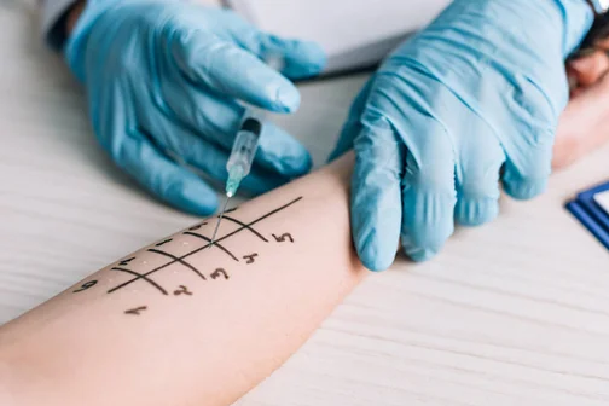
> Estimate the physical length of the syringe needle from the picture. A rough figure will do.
About 2 cm.
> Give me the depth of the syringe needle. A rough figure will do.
About 37 cm.
